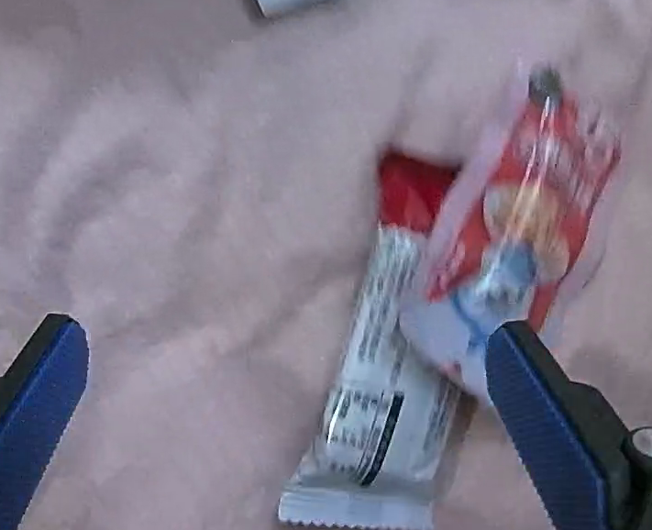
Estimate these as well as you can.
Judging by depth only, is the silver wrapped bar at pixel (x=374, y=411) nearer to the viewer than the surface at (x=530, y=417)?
No.
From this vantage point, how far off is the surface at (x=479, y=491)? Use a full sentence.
The surface at (x=479, y=491) appears at a camera distance of 16.7 cm.
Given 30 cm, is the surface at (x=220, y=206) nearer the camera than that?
Yes.
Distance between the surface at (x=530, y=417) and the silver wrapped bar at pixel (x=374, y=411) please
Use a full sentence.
Taking depth into account, the surface at (x=530, y=417) and the silver wrapped bar at pixel (x=374, y=411) are 5.8 cm apart.
